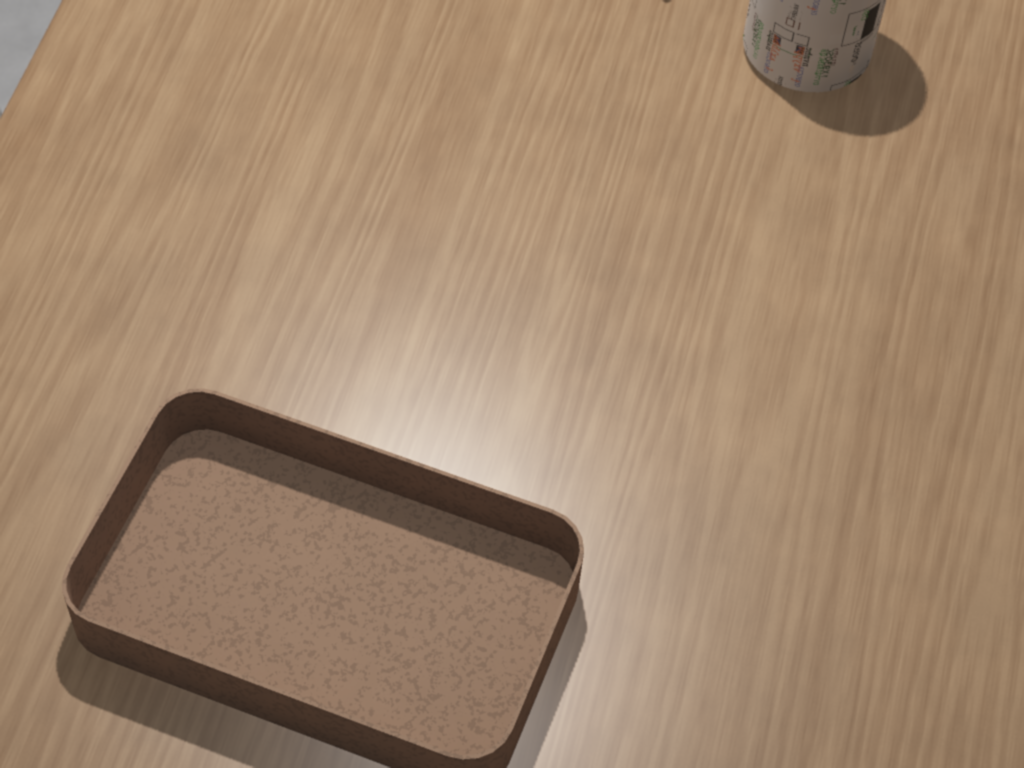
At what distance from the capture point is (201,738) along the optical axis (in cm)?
102.5

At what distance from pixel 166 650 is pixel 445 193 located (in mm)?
346

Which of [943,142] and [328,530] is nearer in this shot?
[328,530]

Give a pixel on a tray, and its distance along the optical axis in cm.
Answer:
[325, 585], 107.0 cm

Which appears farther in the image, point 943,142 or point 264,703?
point 943,142

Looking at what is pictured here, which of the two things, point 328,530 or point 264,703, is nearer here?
point 264,703

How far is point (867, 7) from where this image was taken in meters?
1.21

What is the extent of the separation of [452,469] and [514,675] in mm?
126

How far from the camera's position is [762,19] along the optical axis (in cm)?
123.9

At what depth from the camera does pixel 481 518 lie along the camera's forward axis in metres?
1.09

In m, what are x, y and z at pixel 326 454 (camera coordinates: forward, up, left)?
(1.094, -0.037, 0.098)

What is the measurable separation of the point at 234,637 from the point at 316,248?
25.1 cm

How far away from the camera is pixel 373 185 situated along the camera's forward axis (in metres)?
1.22

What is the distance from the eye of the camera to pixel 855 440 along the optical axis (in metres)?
1.13

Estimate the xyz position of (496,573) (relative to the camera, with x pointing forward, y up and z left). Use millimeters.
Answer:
(1077, -99, 8)

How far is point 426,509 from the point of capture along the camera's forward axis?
1097mm

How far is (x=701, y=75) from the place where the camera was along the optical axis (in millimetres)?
1275

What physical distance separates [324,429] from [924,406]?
0.33 metres
